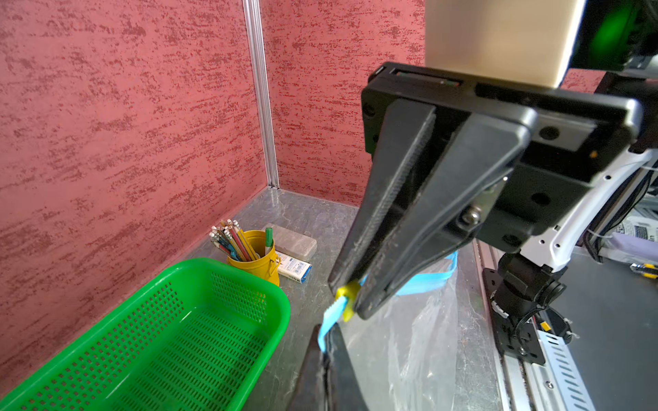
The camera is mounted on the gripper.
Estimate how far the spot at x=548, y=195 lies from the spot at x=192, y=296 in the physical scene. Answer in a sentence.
The spot at x=548, y=195 lies at a distance from the spot at x=192, y=296 of about 55.4 cm.

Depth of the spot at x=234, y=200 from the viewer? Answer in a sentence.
The picture puts the spot at x=234, y=200 at a depth of 78.5 cm.

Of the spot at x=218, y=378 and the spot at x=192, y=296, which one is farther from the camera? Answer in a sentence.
Measured from the camera, the farther of the spot at x=192, y=296 and the spot at x=218, y=378 is the spot at x=192, y=296.

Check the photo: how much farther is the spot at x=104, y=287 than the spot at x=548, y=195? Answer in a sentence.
Behind the spot at x=548, y=195, at a greater camera distance, sits the spot at x=104, y=287, by 37.8 cm.

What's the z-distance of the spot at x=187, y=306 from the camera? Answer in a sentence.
Measured from the camera, the spot at x=187, y=306 is 46.7 cm away.

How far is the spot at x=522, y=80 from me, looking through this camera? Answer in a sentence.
The z-distance from the camera to the spot at x=522, y=80 is 9.2 cm.

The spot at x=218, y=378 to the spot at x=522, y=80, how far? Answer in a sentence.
A string stretched from the spot at x=218, y=378 to the spot at x=522, y=80 would measure 49.5 cm.

